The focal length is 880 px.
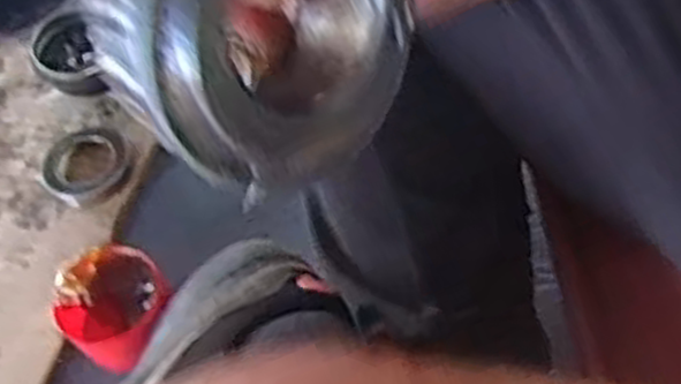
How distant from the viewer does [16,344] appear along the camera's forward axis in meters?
0.60

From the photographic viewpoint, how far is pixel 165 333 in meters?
0.51

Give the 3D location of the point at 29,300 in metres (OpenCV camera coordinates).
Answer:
(-0.202, 0.072, 0.617)

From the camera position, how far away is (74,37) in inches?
27.53

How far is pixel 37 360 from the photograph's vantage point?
0.60 m

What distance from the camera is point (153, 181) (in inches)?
26.20

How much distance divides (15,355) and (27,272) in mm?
60

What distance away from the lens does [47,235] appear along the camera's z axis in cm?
64.3

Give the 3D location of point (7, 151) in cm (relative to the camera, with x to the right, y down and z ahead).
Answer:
(-24.0, -3.0, 68.5)

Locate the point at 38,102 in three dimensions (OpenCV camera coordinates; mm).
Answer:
(-225, -69, 705)

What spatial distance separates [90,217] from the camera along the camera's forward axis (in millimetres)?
646

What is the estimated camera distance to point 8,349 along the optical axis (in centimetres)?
60.0

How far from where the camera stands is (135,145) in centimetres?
66.9
